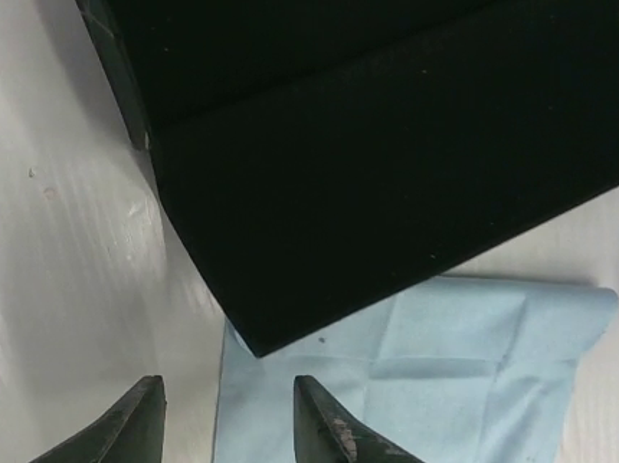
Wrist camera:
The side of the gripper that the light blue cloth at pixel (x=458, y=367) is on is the right.
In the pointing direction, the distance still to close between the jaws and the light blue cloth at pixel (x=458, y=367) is 1 inch.
